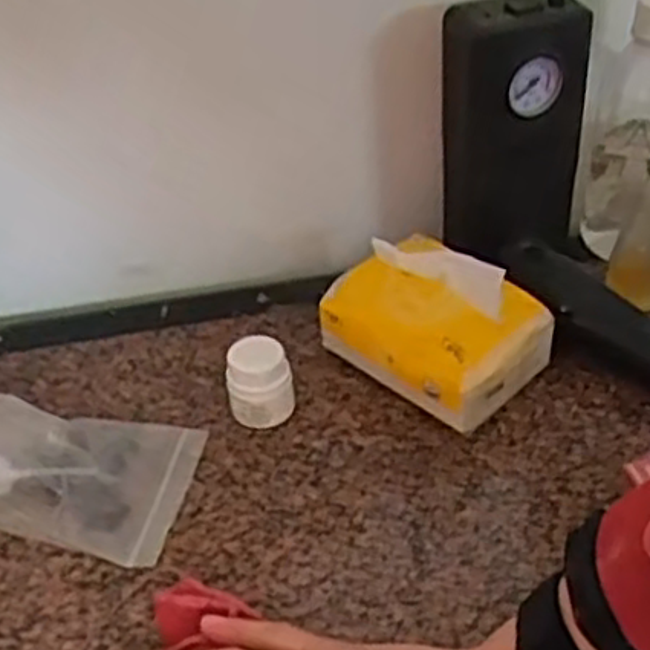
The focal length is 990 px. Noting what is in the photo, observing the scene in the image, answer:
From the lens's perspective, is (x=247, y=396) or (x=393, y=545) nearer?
(x=393, y=545)

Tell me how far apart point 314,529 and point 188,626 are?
0.275 feet

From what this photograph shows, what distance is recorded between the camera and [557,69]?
23.17 inches

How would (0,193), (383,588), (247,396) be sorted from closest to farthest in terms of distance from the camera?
(383,588) < (247,396) < (0,193)

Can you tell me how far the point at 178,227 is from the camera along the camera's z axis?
0.70m

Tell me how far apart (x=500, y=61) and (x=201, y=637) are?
361 mm

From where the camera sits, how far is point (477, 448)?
1.832 ft

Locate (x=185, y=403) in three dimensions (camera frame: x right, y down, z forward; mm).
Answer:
(-81, 48, 605)

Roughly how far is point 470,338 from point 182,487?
0.587 feet

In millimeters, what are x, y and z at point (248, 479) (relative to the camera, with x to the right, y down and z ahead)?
(-41, 86, 555)

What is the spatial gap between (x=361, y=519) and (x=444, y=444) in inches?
2.78

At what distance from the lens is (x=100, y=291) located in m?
0.72

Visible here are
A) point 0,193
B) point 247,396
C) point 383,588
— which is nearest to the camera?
point 383,588

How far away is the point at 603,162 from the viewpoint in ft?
2.14

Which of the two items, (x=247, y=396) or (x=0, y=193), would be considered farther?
(x=0, y=193)

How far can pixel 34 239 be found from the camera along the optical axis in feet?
2.27

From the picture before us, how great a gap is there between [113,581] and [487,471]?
204 millimetres

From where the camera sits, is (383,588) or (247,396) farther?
(247,396)

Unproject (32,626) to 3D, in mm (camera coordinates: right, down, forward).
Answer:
(-140, 147, 492)

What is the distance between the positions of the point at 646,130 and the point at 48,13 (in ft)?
1.23

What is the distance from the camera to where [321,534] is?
1.706ft

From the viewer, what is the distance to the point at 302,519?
52.9cm

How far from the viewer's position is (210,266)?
71.7cm
